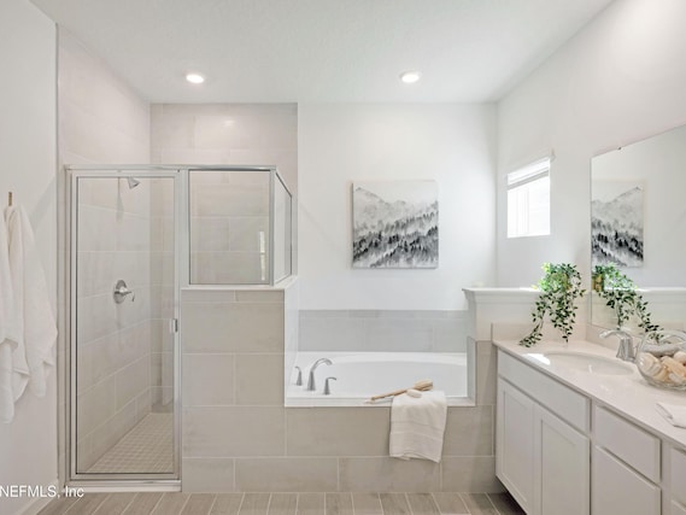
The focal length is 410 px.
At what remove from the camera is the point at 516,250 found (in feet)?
10.4

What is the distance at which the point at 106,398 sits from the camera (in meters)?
2.43

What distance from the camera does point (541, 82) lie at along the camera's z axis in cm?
278

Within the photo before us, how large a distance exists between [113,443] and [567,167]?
321cm

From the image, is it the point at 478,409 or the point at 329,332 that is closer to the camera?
the point at 478,409

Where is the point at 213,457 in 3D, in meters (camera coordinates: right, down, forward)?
(-0.72, 1.12, 2.29)

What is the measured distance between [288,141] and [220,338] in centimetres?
188

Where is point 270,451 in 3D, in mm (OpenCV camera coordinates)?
(-406, 1086, 2298)

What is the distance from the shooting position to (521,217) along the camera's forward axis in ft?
10.5

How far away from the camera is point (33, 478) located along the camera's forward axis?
6.78 feet

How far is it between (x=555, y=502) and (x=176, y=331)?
2000mm

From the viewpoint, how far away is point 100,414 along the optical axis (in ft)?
7.95

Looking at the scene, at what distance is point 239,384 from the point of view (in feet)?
7.51

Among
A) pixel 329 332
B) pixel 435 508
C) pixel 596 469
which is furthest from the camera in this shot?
pixel 329 332

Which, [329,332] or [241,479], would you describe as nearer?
[241,479]

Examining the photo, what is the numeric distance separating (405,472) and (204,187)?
6.43 ft

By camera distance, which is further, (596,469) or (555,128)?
(555,128)

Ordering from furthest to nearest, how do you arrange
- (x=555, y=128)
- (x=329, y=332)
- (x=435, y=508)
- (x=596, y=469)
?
(x=329, y=332) → (x=555, y=128) → (x=435, y=508) → (x=596, y=469)

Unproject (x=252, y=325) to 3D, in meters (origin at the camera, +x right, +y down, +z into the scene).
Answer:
(-0.51, 0.38, 2.29)

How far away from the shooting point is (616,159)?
209cm

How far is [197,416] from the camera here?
229 cm

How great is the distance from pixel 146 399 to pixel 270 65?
227 cm

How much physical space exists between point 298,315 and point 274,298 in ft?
3.79
